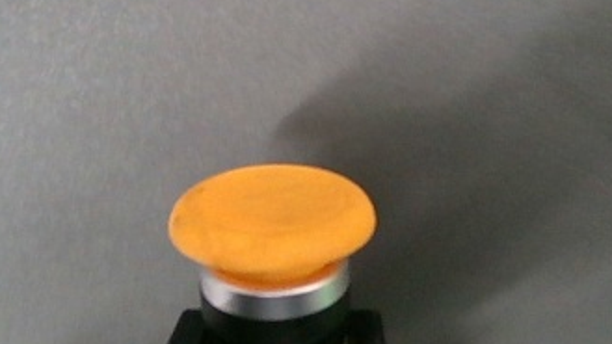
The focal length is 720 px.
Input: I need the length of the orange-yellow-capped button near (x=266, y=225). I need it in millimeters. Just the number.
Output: 37
